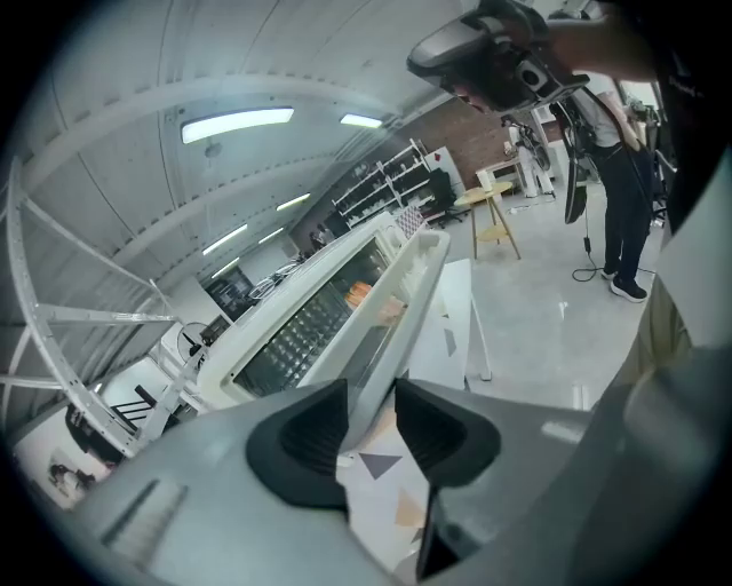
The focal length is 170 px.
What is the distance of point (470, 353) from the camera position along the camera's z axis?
3.342 ft

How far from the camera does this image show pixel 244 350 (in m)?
0.150

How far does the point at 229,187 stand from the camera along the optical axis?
219.0cm

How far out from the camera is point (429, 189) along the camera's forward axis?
3.530 m

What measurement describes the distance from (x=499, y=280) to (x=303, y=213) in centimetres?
529.0

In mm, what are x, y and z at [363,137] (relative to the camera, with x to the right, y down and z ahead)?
(-141, -3707, 3270)

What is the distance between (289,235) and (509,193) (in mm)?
5941

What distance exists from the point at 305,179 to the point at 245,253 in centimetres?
269.1

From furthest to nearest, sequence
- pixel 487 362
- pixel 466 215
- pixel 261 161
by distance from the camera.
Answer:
1. pixel 466 215
2. pixel 261 161
3. pixel 487 362

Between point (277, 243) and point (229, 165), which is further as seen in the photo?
point (277, 243)

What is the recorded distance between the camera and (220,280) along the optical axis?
397.1cm

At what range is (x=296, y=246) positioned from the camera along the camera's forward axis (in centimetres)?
494.7

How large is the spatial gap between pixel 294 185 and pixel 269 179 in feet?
4.030

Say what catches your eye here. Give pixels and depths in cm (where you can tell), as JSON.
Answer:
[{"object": "table", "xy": [456, 333], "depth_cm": 34.2}, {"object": "oven door", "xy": [403, 301], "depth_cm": 37.9}, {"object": "floor", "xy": [538, 310]}]

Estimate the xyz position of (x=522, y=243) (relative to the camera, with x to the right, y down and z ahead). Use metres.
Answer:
(1.748, -0.567, 1.532)

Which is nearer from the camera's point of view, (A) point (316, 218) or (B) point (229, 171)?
(B) point (229, 171)

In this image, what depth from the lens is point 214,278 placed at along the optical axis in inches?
152.91

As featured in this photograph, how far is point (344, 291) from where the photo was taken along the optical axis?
344 mm
